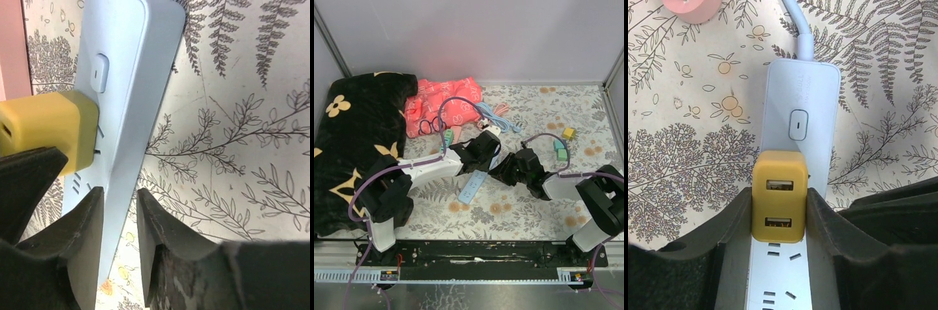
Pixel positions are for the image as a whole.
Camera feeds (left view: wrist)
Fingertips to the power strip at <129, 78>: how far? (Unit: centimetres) Roughly 6 centimetres.
